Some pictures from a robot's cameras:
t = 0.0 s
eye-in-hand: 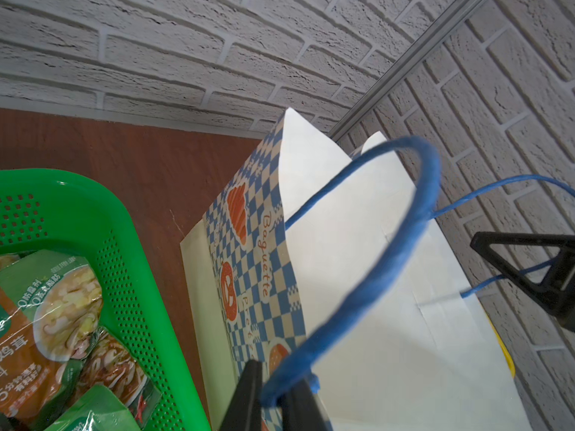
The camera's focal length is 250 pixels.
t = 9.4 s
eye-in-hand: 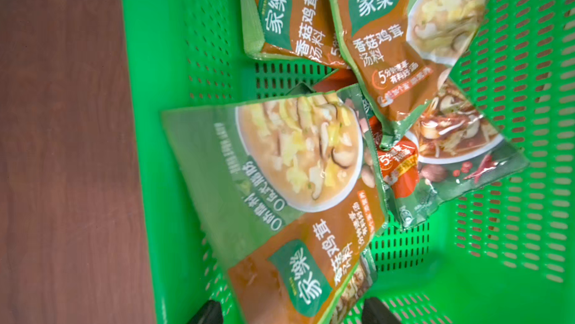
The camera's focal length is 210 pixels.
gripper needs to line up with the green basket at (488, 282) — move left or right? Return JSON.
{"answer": "right"}
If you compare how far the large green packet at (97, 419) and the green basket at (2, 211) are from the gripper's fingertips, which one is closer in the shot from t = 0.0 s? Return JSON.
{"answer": "large green packet"}
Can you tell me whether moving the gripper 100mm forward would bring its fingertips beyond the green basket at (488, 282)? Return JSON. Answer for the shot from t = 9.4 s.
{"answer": true}
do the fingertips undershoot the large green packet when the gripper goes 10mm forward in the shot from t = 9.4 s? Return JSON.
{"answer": true}
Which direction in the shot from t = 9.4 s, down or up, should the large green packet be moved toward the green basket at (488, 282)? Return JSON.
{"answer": "down"}
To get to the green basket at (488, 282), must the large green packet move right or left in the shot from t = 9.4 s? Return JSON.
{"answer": "right"}
